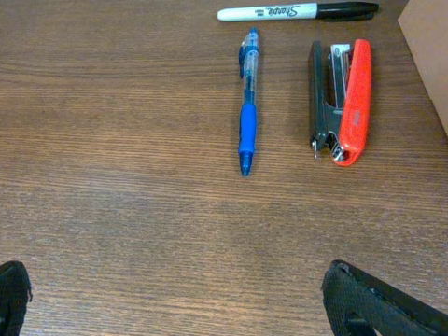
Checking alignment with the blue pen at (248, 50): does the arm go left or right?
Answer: right
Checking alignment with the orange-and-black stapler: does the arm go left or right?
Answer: right
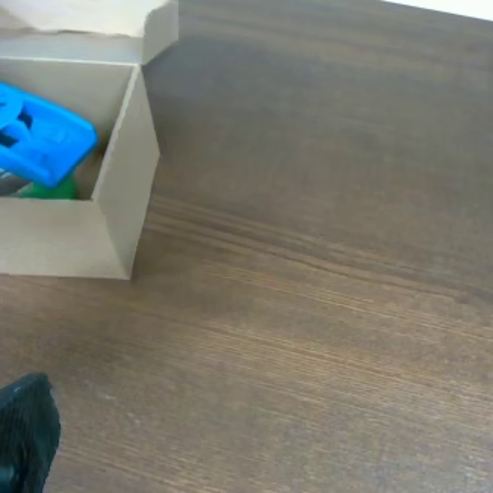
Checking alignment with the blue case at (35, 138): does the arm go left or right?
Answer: left
